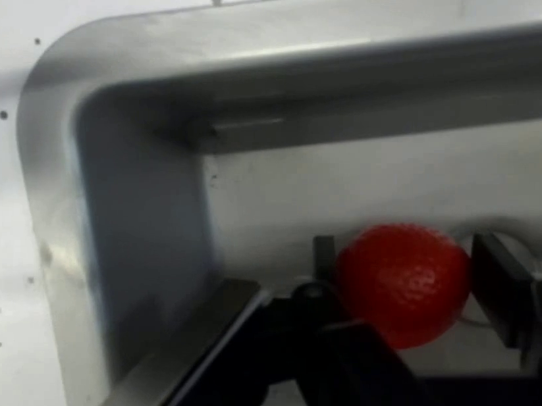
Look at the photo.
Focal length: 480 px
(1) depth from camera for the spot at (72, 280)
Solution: ~13.1 cm
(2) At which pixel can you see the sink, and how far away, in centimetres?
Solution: (276, 35), 11.3 cm
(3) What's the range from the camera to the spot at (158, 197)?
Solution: ~16.3 cm
